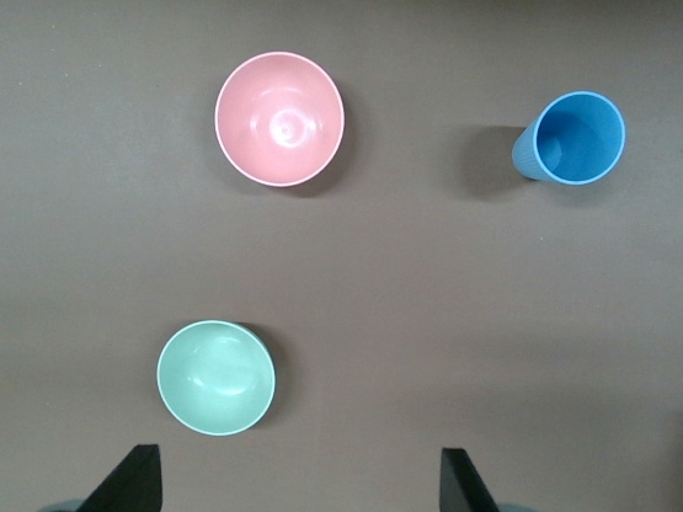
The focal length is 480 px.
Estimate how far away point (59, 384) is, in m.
0.60
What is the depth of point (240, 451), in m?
0.60
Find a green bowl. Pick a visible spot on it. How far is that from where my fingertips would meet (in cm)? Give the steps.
Where the fingertips would meet: at (305, 458), depth ≈ 16.4 cm
Green bowl: at (217, 376), depth ≈ 58.8 cm
Ahead = object depth − fingertip depth = 58.8 − 16.4 = 42.4 cm
Right of the fingertips ≈ -13.7 cm
Down from the fingertips ≈ 5.3 cm
Total distance = √(ahead² + right² + down²) = √(42.4² + (-13.7)² + 5.3²) = 44.9 cm
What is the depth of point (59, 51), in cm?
54.7
